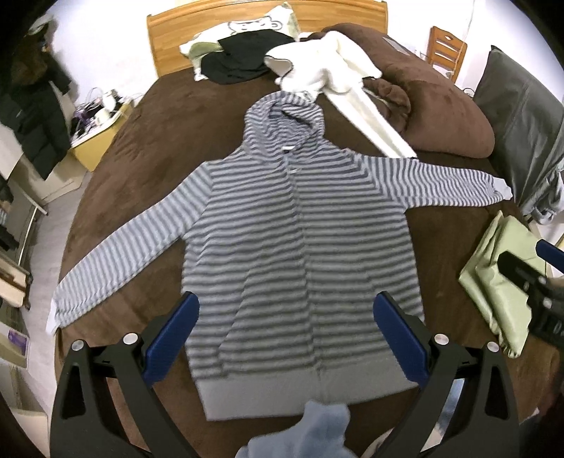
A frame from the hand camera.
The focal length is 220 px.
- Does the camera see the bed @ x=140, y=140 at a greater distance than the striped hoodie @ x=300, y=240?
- Yes.
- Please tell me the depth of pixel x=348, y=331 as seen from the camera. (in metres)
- 0.301 metres.
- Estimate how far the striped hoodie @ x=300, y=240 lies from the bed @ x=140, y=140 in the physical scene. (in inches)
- 25.2 inches.
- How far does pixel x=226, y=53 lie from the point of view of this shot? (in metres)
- 0.754 metres.
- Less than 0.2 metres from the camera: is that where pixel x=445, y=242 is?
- No.
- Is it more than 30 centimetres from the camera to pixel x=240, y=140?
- Yes.
